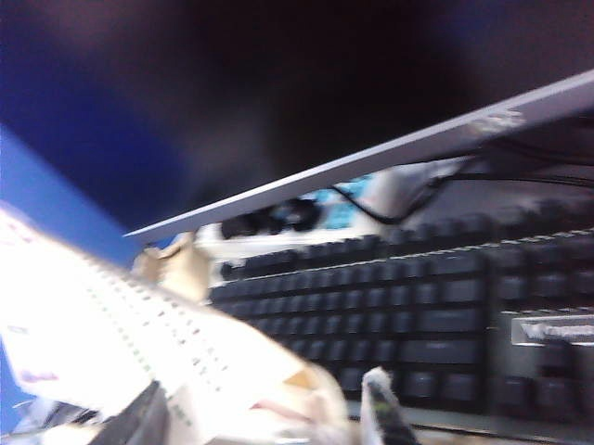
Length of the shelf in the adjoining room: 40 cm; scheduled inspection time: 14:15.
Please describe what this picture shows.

The picture is a blurry, tilted close-up of a desk area, with a black keyboard beneath the edge of a dark, monitor-like panel, some cables and small items behind it, and a bright white object with rows of small marks in the left foreground.

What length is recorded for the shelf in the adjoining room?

It is 40 cm.

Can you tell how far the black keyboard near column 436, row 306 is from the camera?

26.5 centimeters

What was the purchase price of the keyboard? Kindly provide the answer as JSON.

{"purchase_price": null, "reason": "The price cannot be determined from the photo."}

